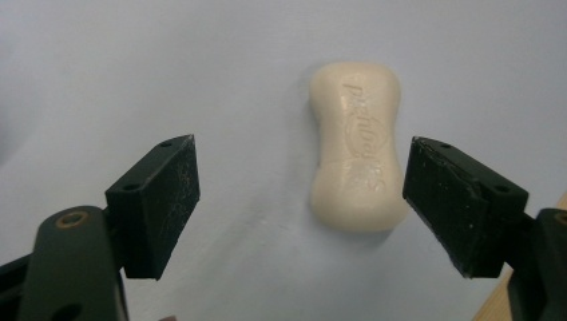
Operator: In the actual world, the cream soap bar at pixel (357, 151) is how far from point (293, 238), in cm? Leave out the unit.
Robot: 6.2
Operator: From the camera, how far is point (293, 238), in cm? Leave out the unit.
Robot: 16.5
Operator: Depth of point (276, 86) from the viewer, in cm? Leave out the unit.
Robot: 18.5
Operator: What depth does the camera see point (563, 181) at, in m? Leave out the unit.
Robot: 0.177
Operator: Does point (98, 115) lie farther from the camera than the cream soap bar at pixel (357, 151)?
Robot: yep
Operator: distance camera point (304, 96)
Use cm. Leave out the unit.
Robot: 18.4
